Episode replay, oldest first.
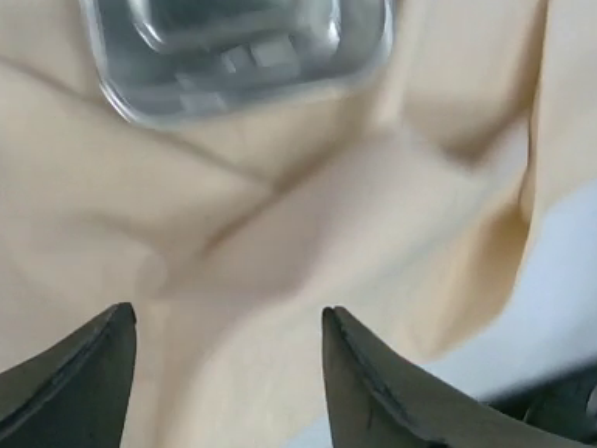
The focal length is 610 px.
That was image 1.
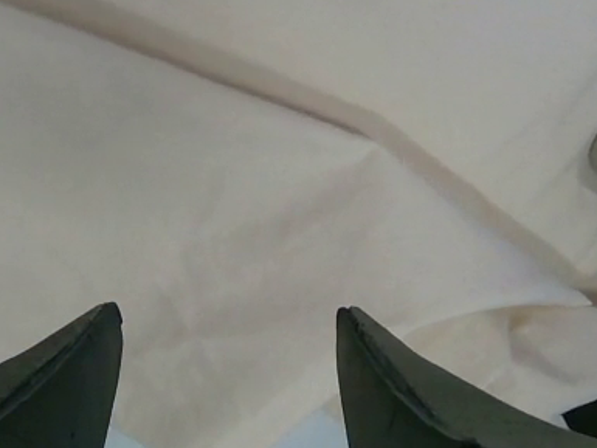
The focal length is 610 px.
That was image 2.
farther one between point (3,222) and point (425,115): point (425,115)
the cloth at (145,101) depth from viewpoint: 272 mm
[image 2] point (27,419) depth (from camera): 84 mm
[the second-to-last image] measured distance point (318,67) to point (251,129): 51 mm
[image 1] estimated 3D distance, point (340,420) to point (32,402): 65 mm
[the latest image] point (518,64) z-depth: 334 mm
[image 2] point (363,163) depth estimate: 312 mm
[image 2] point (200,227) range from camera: 319 mm
